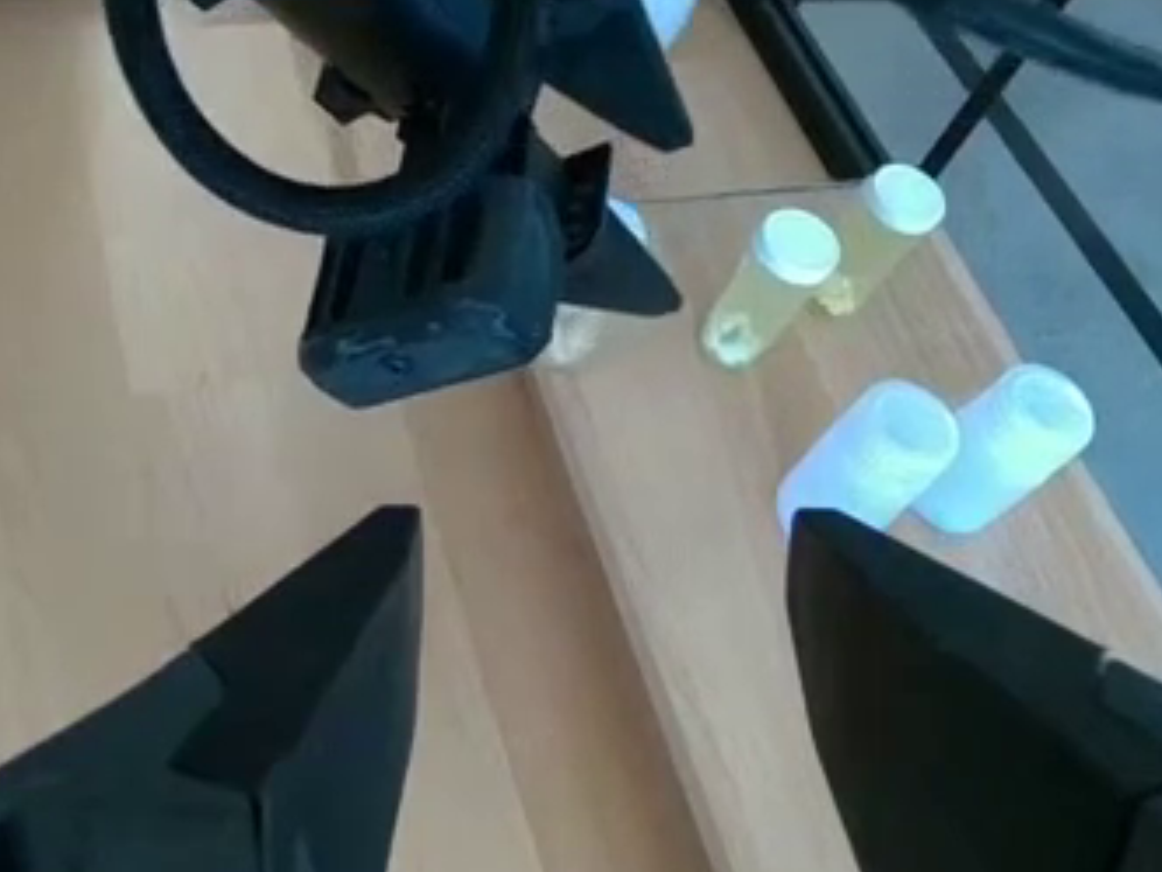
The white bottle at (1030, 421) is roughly 1.3 inches across.
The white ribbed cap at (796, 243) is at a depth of 14.4 inches.
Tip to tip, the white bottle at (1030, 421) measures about 2.6 inches.
